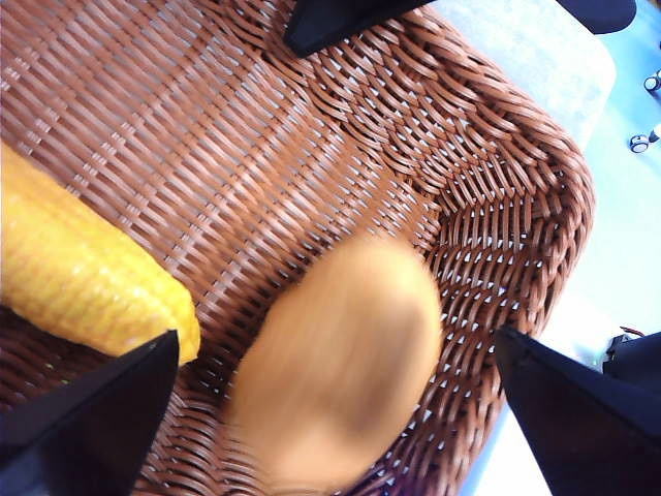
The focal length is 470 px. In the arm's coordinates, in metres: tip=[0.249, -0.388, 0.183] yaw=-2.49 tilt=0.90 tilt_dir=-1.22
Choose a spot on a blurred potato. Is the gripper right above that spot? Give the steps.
Blurred potato: at (336, 383)
Spot straight below the gripper: (265, 404)
Error right in the image ≈ 0.028 m
Error up in the image ≈ 0.007 m
Image right, in the arm's axes = (cos(yaw), sin(yaw)) = (cos(-2.49), sin(-2.49)) = (-0.795, -0.606)
Image up, in the arm's axes = (-sin(yaw), cos(yaw)) = (0.606, -0.795)
Move = error right * image right + error up * image up = 0.028 * (-0.795, -0.606) + 0.007 * (0.606, -0.795) = (-0.018, -0.023) m
New position = tip + move = (0.249, -0.388) + (-0.018, -0.023) = (0.231, -0.411) m
Length of the move = sqrt((-0.018)^2 + (-0.023)^2) = 0.029 m
Lined up (within 0.02 m)? 0.029 >= 0.02, so no
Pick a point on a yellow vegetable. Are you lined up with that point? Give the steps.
Yellow vegetable: at (84, 280)
Spot straight below the gripper: (265, 404)
Error right in the image ≈ -0.080 m
Error up in the image ≈ 0.040 m
Image right, in the arm's axes = (cos(yaw), sin(yaw)) = (cos(-2.49), sin(-2.49)) = (-0.795, -0.606)
Image up, in the arm's axes = (-sin(yaw), cos(yaw)) = (0.606, -0.795)
Move = error right * image right + error up * image up = -0.080 * (-0.795, -0.606) + 0.040 * (0.606, -0.795) = (0.088, 0.017) m
New position = tip + move = (0.249, -0.388) + (0.088, 0.017) = (0.337, -0.371) m
Length of the move = sqrt(0.088^2 + 0.017^2) = 0.090 m
Lined up (within 0.02 m)? 0.090 >= 0.02, so no
